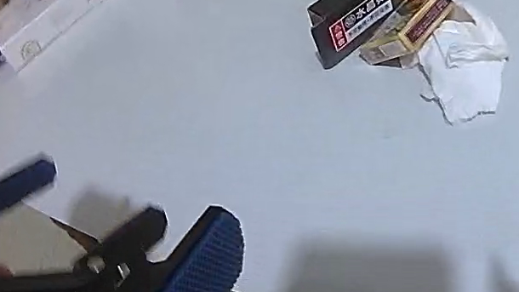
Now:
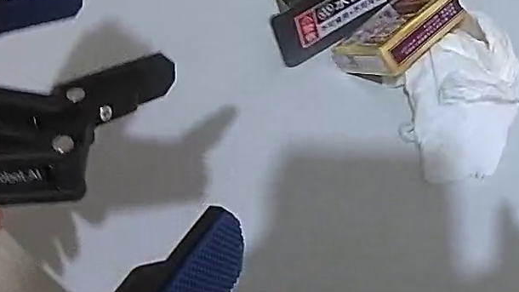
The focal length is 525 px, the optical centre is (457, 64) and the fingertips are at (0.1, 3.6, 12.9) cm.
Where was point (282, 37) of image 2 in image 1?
[320, 43]
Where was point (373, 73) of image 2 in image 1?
[394, 57]
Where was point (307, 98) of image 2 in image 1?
[345, 87]
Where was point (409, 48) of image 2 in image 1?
[419, 32]
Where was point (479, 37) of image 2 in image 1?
[467, 20]
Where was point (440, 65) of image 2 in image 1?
[442, 41]
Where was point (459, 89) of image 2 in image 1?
[461, 53]
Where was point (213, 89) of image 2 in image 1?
[269, 96]
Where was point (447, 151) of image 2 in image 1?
[459, 98]
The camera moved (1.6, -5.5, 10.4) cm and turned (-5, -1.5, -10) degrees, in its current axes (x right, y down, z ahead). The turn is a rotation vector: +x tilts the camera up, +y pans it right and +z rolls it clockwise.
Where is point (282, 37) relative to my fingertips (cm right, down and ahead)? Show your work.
Match in image 1: (320, 43)
Lens distortion: small
With the camera's turn undone = (320, 43) rotated by (5, 1.5, 10) degrees = (343, -25)
Disparity in y = -25 - 37 = -62 px
Pixels from centre = -25 - 64 = -89 px
Depth = (focal length × move down - pixels from centre × move ahead) / disparity = (525 × (-5.5) - (-89) × 10.4) / (-62) = (-2887.5 - (-925.6)) / (-62) = -1961.9 / (-62) = 31.6 cm
Right of the camera ≈ -11.0 cm
Down from the camera ≈ -1.7 cm
From the fingertips = (right, down, depth) - fingertips = (-11.0, -1.7, 31.6) - (0.1, 3.6, 12.9) = (-11.1, -5.3, 18.7) cm
Would the fingertips close on that exact spot? no
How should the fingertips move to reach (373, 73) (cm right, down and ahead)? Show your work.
Match in image 1: (394, 57)
Lens distortion: small
With the camera's turn undone = (394, 57) rotated by (5, 1.5, 10) degrees = (414, 2)
Disparity in y = 2 - 73 = -71 px
Pixels from centre = 2 - 64 = -62 px
Depth = (focal length × move down - pixels from centre × move ahead) / disparity = (525 × (-5.5) - (-62) × 10.4) / (-71) = (-2887.5 - (-644.8)) / (-71) = -2242.7 / (-71) = 31.6 cm
Right of the camera = (x - centre x) × depth / focal length = (373 - 457) × 31.6 / 525 = -5.1 cm
Down from the camera = (y - centre y) × depth / focal length = (73 - 64) × 31.6 / 525 = 0.5 cm
From the fingertips = (right, down, depth) - fingertips = (-5.1, 0.5, 31.6) - (0.1, 3.6, 12.9) = (-5.2, -3.1, 18.7) cm
Would the fingertips close on that exact spot? no
